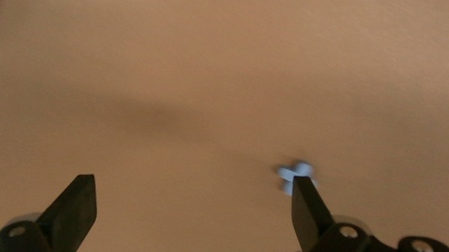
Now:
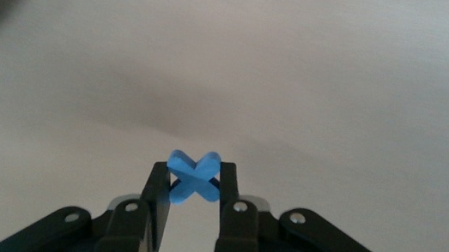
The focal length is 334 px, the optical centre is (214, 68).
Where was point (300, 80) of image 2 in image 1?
[215, 51]
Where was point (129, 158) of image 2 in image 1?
[85, 136]
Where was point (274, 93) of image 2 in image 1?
[196, 64]
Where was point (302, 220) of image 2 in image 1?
on the gripper
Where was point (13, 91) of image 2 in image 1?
out of view
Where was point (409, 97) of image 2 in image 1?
[299, 55]
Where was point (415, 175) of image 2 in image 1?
[316, 118]
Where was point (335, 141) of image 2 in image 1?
[250, 98]
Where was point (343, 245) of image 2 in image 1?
on the gripper
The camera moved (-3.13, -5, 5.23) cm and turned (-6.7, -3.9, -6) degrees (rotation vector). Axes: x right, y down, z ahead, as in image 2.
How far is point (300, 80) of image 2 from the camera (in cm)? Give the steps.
Match in image 1: (215, 51)
Lens distortion: small
Corrected for the turn = (215, 51) rotated by (6.7, 3.9, 6) degrees = (242, 13)
Shift in y = 13 - 80 = -67 px
Pixels from centre = 13 - 68 = -55 px
Depth = (focal length · move down - pixels from centre · move ahead) / shift = (334 · (-5) - (-55) · 5.23) / (-67) = (-1670 - (-287.65)) / (-67) = -1382.35 / (-67) = 20.6 cm
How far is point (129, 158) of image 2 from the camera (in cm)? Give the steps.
Match in image 1: (85, 136)
Lens distortion: small
Corrected for the turn = (85, 136) rotated by (6.7, 3.9, 6) degrees = (108, 83)
Shift in y = 83 - 158 = -75 px
Pixels from centre = 83 - 68 = 15 px
Depth = (focal length · move down - pixels from centre · move ahead) / shift = (334 · (-5) - 15 · 5.23) / (-75) = (-1670 - 78.45) / (-75) = -1748.45 / (-75) = 23.3 cm
